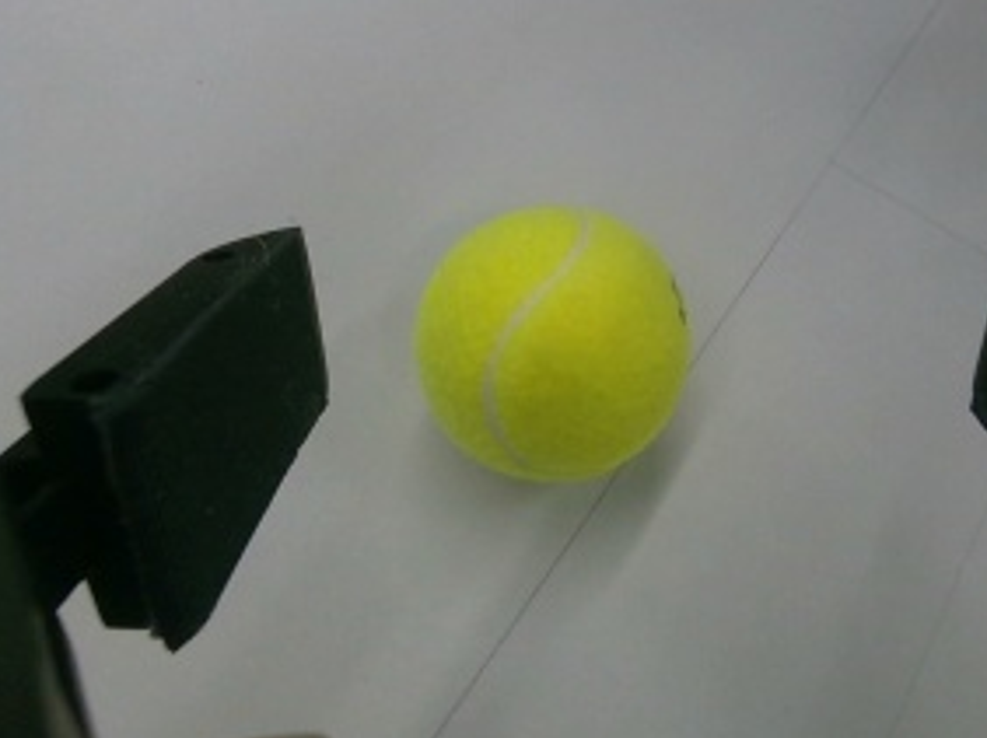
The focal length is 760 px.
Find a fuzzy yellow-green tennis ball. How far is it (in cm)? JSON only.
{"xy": [554, 323], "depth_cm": 15.7}
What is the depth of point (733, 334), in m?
0.231
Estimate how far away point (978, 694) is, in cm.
19.3
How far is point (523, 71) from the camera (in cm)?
26.9
